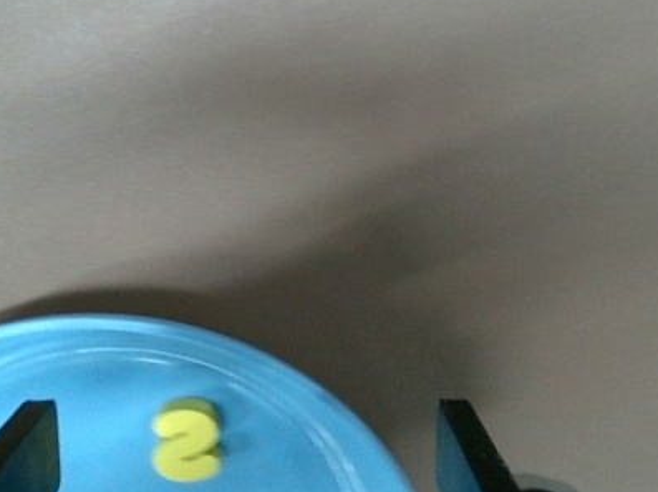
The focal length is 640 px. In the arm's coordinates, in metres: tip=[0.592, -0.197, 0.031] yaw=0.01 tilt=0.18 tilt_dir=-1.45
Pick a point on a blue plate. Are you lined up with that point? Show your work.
Blue plate: pixel (305, 486)
Going straight down, the gripper lands at: (252, 369)
Error right in the image ≈ 0.016 m
Error up in the image ≈ -0.047 m
Image right, in the arm's axes = (cos(yaw), sin(yaw)) = (cos(0.01), sin(0.01)) = (1.000, 0.010)
Image up, in the arm's axes = (-sin(yaw), cos(yaw)) = (-0.010, 1.000)
Move = error right * image right + error up * image up = 0.016 * (1.000, 0.010) + (-0.047) * (-0.010, 1.000) = (0.016, -0.047) m
Goal = tip + move = (0.592, -0.197) + (0.016, -0.047) = (0.608, -0.244) m
Length of the move = sqrt(0.016^2 + (-0.047)^2) = 0.050 m
Lined up (within 0.02 m)? 0.050 >= 0.02, so no
